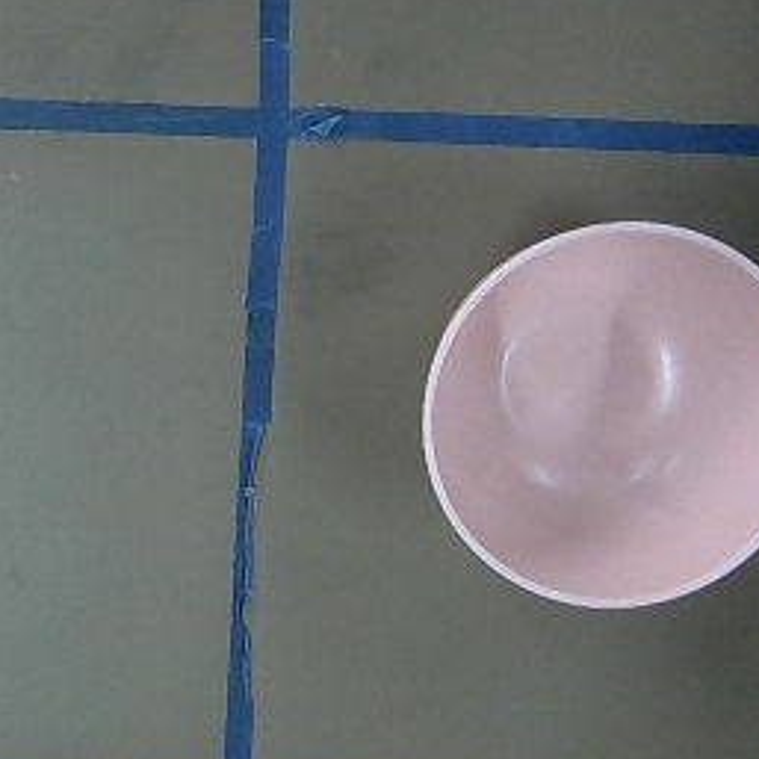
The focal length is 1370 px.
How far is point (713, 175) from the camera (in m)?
0.452
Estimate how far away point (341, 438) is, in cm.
46.8
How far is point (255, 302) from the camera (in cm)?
45.9
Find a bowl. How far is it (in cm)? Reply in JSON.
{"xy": [627, 414], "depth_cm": 46.4}
